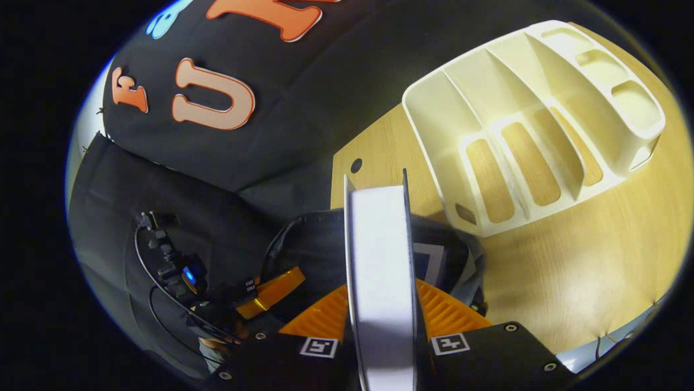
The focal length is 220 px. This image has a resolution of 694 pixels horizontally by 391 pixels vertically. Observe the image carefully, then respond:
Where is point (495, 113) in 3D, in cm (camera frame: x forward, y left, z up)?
(29.6, -26.7, 17.6)

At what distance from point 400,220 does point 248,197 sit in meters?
1.020

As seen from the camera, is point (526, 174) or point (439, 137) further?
point (439, 137)

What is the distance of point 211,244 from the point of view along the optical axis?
0.775 meters

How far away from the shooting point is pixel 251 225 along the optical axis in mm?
943

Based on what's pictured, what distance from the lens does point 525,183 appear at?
251 millimetres

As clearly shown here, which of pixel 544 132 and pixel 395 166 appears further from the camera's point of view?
pixel 395 166

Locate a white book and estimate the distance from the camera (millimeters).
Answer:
[381,282], 107 millimeters

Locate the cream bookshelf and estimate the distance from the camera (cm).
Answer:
[534, 129], 24.8 cm

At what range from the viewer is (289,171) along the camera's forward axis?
93.1 cm

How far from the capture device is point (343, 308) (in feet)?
0.342

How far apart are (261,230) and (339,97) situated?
0.759 m

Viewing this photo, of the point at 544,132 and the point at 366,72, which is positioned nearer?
the point at 544,132

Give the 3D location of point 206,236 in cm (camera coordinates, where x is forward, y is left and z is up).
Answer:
(75.3, 61.0, -19.2)

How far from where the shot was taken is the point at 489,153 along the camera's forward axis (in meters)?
0.321

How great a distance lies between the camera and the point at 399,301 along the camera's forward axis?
0.327ft

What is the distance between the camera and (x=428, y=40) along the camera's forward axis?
14.40 inches

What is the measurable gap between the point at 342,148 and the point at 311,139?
0.450ft

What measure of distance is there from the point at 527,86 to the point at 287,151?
0.780m
